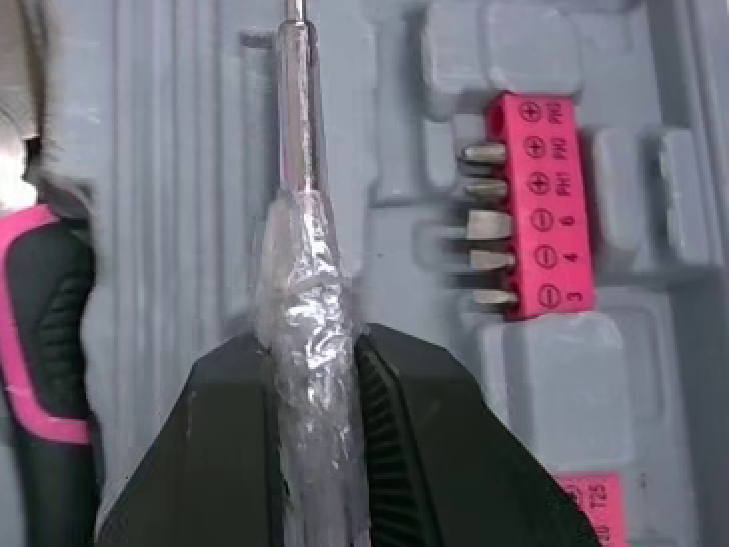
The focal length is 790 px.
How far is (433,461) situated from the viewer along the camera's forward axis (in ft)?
0.226

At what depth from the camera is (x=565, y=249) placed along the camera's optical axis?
16.6 cm

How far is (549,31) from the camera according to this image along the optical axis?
0.570ft

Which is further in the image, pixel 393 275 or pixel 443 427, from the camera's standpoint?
pixel 393 275

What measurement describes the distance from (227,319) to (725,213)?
0.350ft

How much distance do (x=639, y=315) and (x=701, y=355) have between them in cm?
1.5

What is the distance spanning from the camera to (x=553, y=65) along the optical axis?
17.2 centimetres

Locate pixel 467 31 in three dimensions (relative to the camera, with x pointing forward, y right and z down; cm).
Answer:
(17.0, 2.1, -5.1)

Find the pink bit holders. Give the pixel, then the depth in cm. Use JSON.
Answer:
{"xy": [539, 209], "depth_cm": 16.6}

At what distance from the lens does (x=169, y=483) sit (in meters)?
0.068

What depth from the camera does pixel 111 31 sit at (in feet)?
0.500

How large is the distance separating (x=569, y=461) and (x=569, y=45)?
0.087 metres

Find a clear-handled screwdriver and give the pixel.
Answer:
(293, 147)

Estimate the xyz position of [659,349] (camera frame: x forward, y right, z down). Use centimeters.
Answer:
(18.2, 6.4, 1.7)

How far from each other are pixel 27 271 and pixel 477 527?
10.3 cm

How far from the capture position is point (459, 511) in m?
0.065

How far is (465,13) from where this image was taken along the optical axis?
0.559 feet

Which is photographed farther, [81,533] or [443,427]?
[81,533]

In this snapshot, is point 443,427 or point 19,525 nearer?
point 443,427
